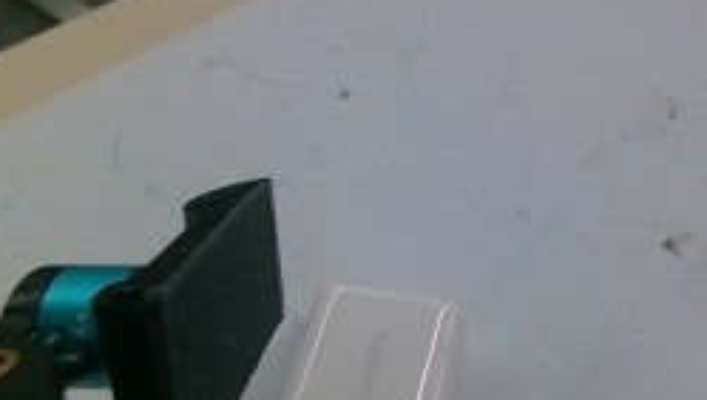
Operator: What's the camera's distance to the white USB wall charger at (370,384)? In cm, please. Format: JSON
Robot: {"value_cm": 16.8}
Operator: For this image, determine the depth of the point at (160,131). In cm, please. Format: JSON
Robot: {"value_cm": 28.0}
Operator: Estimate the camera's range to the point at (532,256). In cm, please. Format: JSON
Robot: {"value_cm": 22.2}
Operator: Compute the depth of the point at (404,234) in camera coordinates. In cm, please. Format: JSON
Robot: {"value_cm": 23.3}
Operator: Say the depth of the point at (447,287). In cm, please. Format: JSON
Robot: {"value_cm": 21.7}
